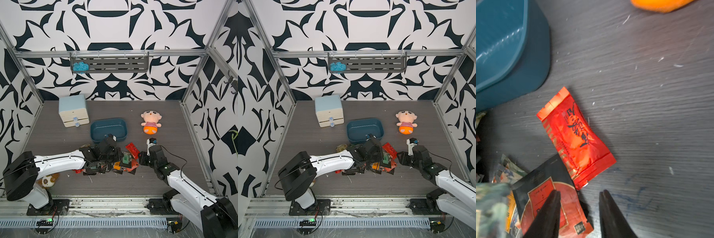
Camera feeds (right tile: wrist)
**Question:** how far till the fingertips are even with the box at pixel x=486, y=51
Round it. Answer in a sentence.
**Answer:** Measured along the approach axis, the fingertips are short of the box at pixel x=486, y=51 by 27 cm.

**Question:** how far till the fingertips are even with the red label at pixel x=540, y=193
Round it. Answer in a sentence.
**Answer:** Measured along the approach axis, the fingertips are short of the red label at pixel x=540, y=193 by 4 cm.

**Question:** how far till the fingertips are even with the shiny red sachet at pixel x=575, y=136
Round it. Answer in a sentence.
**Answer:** Measured along the approach axis, the fingertips are short of the shiny red sachet at pixel x=575, y=136 by 7 cm.

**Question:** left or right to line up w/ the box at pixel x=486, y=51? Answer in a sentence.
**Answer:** Relative to the gripper, the box at pixel x=486, y=51 is on the left.

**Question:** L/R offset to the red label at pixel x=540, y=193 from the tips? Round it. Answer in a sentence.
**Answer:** The TCP must translate sideways to align with the red label at pixel x=540, y=193, by 5 cm to the left.

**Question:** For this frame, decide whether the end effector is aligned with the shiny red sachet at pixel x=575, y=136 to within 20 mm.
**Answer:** yes

